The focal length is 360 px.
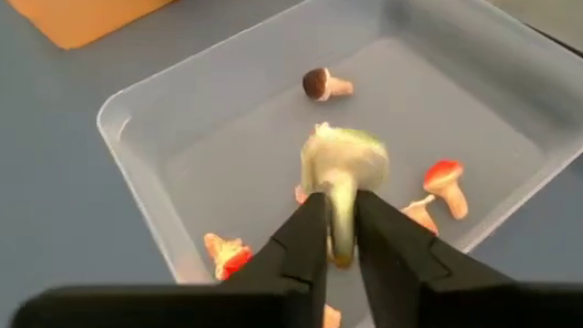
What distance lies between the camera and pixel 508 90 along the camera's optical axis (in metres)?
0.256

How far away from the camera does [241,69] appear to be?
253 millimetres

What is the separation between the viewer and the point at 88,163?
0.274m

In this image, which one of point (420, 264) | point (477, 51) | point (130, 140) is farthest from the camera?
point (477, 51)

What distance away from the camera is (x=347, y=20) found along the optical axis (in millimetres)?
280

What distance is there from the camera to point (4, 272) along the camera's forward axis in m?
0.236

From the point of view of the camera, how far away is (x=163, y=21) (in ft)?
1.145

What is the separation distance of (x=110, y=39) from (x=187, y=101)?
0.160 meters

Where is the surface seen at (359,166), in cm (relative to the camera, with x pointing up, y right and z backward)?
(-0.1, 2.2, -11.3)

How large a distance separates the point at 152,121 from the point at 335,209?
17.8 centimetres

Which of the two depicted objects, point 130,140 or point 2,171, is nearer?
point 130,140

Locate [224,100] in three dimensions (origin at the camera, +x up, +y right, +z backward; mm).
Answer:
(47, -49, -263)

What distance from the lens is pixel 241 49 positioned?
242 millimetres

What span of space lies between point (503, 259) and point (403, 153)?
0.301 feet

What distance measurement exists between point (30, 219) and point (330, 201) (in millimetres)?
247

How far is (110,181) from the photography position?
26.5 cm

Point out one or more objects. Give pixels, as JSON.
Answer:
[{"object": "pale cap", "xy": [345, 154]}]
